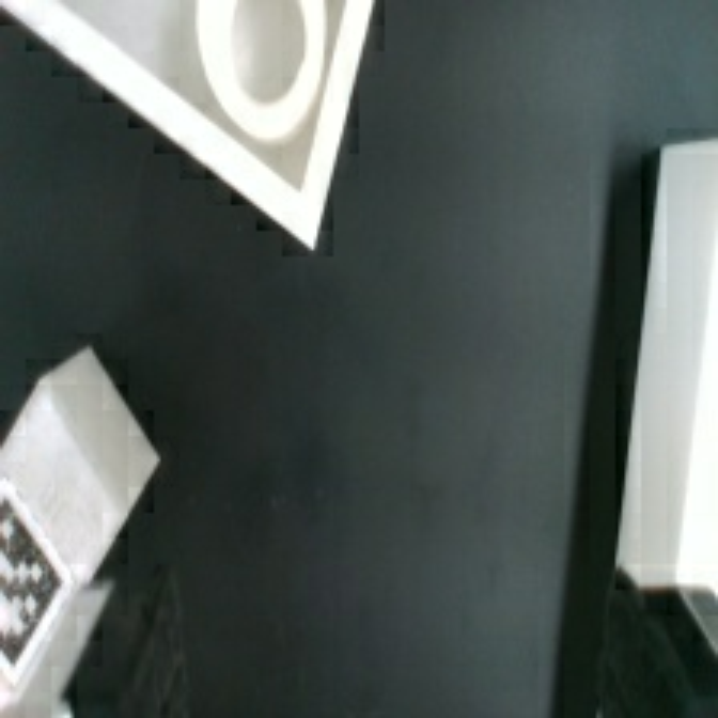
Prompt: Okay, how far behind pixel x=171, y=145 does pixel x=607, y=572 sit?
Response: 2.8 centimetres

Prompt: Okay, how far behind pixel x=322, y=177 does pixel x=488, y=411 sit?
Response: 4.4 centimetres

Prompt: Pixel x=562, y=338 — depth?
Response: 17.8 centimetres

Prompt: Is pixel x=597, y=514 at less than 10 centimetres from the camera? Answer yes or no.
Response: no

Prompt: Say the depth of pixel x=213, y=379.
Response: 16.8 centimetres

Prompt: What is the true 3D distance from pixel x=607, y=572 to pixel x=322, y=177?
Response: 13.5 centimetres

